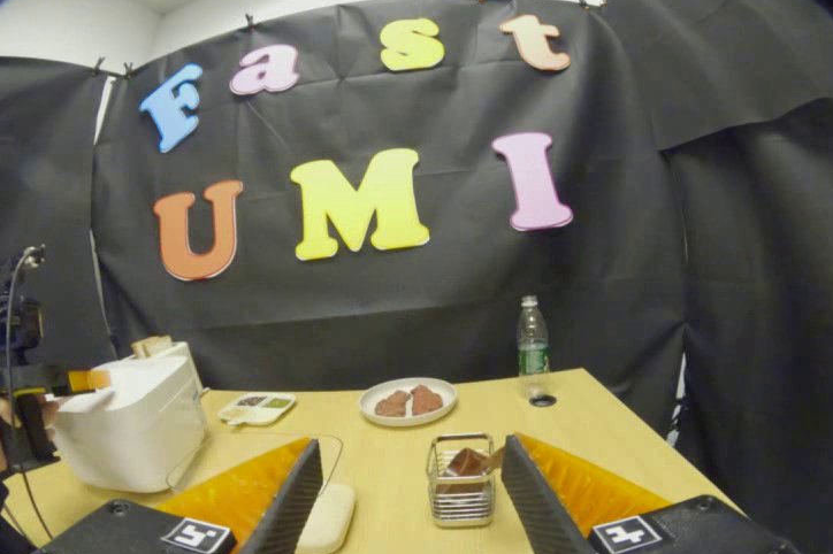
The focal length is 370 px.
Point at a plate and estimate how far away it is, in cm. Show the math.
Pixel: (437, 385)
Edges: (359, 407), (455, 397)
Size in the image = sqrt((455 - 359)^2 + (407 - 397)^2) = 97 px
Actual size ≈ 20.1 cm
Distance from the camera = focal length * actual size / size in the image = 370 * 20.1 / 97 = 76.7 cm
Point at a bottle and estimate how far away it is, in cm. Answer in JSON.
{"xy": [529, 322], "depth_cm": 69.3}
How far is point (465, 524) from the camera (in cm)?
35.2
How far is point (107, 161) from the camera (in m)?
0.88
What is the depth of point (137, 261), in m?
0.94
